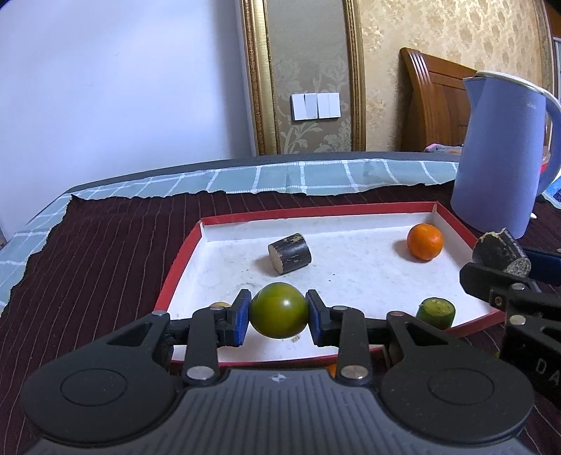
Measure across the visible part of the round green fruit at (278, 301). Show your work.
Real span ~ 3.0 cm
Edge pixels: (278, 282), (278, 338)
Apparent span = 338 - 282 = 56 px
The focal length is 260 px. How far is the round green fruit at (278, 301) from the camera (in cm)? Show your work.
Distance = focal length * real span / apparent span = 260 * 3.0 / 56 = 13.9 cm
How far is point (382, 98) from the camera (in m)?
0.888
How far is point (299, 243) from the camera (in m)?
0.257
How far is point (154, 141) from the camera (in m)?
0.802
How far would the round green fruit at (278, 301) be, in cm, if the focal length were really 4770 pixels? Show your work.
Distance = focal length * real span / apparent span = 4770 * 3.0 / 56 = 255.5 cm
